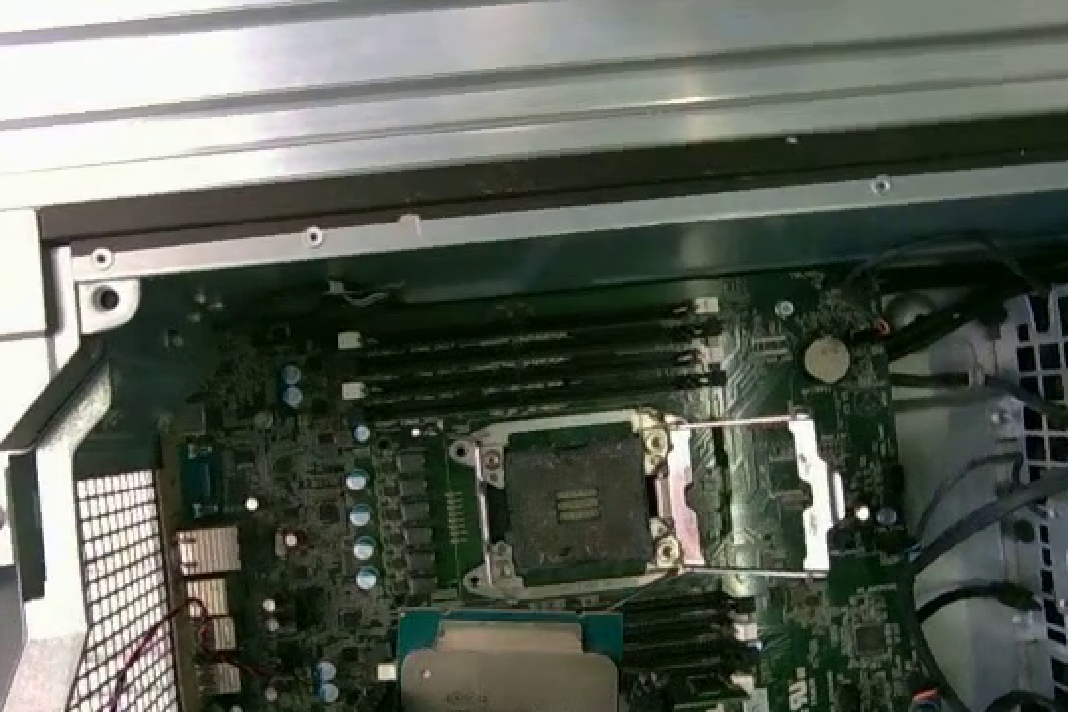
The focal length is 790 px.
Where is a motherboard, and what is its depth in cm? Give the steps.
Pixel: (659, 451)
Edges: (174, 568), (905, 535)
Apparent span = √((905 − 174)² + (568 − 535)²) = 732 px
Physical span ≈ 30.6 cm
Distance from the camera = focal length × physical span / apparent span = 790 × 30.6 / 732 = 33.0 cm
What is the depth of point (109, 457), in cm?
25.3
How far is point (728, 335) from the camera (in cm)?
33.9
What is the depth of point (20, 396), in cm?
18.4
